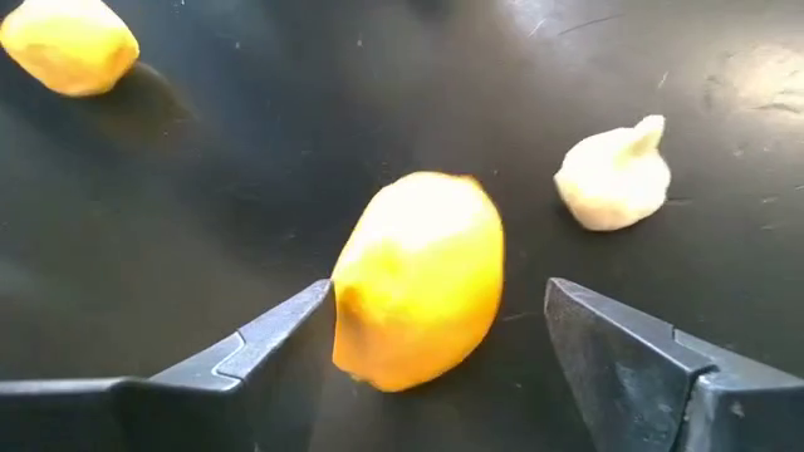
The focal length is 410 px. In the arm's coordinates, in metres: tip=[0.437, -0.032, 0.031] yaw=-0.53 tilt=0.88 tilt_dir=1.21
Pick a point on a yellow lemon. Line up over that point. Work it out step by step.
Yellow lemon: pixel (421, 283)
Spot straight below the gripper: (449, 299)
Gap right in the picture ~ -0.007 m
Gap up in the picture ~ 0.004 m
Picture right, in the arm's axes = (cos(yaw), sin(yaw)) = (cos(-0.53), sin(-0.53)) = (0.863, -0.506)
Picture up, in the arm's axes = (-sin(yaw), cos(yaw)) = (0.506, 0.863)
Move = gap right * picture right + gap up * picture up = -0.007 * (0.863, -0.506) + 0.004 * (0.506, 0.863) = (-0.004, 0.007) m
New position = tip + move = (0.437, -0.032) + (-0.004, 0.007) = (0.433, -0.025) m
Distance to move = sqrt((-0.004)**2 + 0.007**2) = 0.008 m
Lined up to begin with (within 0.02 m)? 0.008 < 0.02, so yes
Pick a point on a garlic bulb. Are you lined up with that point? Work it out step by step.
Garlic bulb: pixel (613, 176)
Spot straight below the gripper: (449, 299)
Gap right in the picture ~ 0.053 m
Gap up in the picture ~ 0.042 m
Picture right, in the arm's axes = (cos(yaw), sin(yaw)) = (cos(-0.53), sin(-0.53)) = (0.863, -0.506)
Picture up, in the arm's axes = (-sin(yaw), cos(yaw)) = (0.506, 0.863)
Move = gap right * picture right + gap up * picture up = 0.053 * (0.863, -0.506) + 0.042 * (0.506, 0.863) = (0.067, 0.009) m
New position = tip + move = (0.437, -0.032) + (0.067, 0.009) = (0.504, -0.023) m
Distance to move = sqrt(0.067**2 + 0.009**2) = 0.068 m
Lined up (within 0.02 m)? 0.068 >= 0.02, so no
